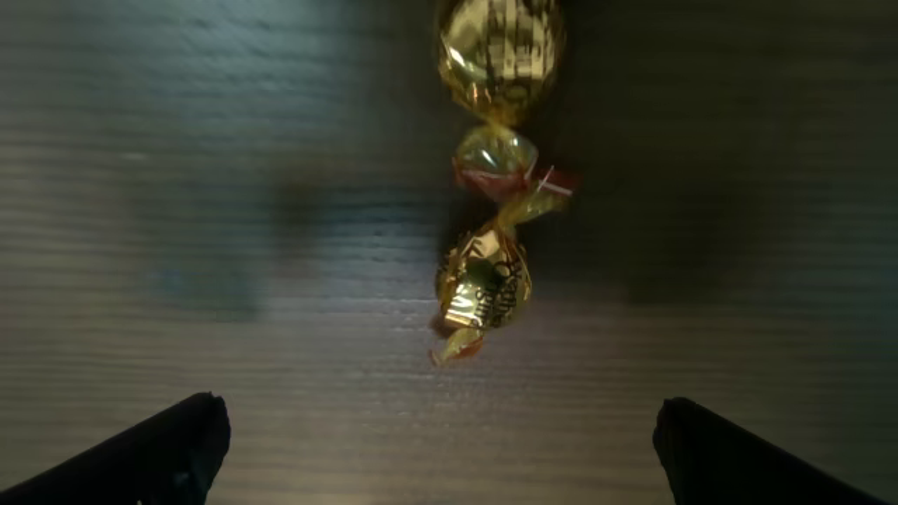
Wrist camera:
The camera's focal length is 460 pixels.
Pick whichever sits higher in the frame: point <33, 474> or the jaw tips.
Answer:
the jaw tips
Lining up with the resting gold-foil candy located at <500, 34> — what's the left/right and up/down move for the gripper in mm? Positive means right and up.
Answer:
[+9, +70]
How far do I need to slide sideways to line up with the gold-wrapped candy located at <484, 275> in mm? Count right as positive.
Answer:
+8
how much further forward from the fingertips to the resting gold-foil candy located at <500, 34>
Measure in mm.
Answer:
13
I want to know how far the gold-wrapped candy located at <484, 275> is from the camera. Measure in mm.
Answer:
101
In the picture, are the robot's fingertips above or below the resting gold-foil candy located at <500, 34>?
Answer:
below
